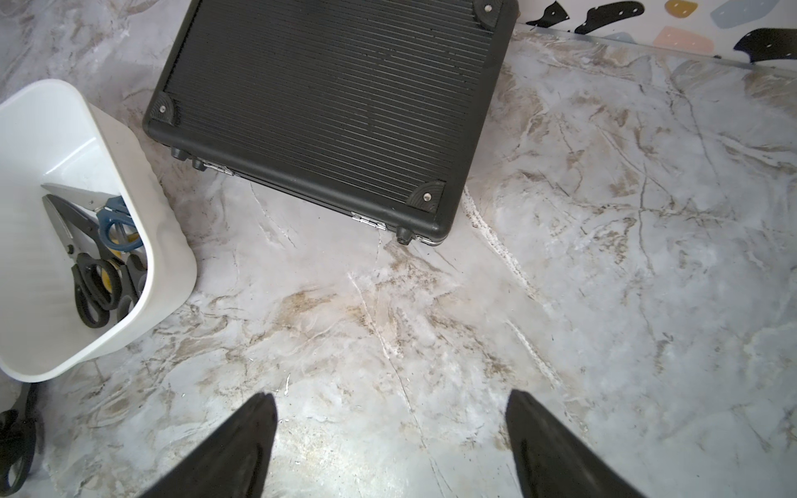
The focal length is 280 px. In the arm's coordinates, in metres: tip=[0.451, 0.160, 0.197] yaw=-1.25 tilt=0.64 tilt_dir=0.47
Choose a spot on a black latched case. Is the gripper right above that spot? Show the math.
Black latched case: pixel (328, 99)
Going straight down, the gripper lands at: (415, 337)
Gap right in the image ≈ -0.070 m
Gap up in the image ≈ 0.191 m
Image right, in the arm's axes = (cos(yaw), sin(yaw)) = (cos(-1.25), sin(-1.25)) = (0.315, -0.949)
Image up, in the arm's axes = (-sin(yaw), cos(yaw)) = (0.949, 0.315)
Move = gap right × image right + gap up × image up = -0.070 × (0.315, -0.949) + 0.191 × (0.949, 0.315) = (0.159, 0.127) m
New position = tip + move = (0.451, 0.160) + (0.159, 0.127) = (0.610, 0.287) m
Distance to move = √(0.159² + 0.127²) = 0.203 m
Lined up (within 0.02 m)? 0.203 ≥ 0.02, so no
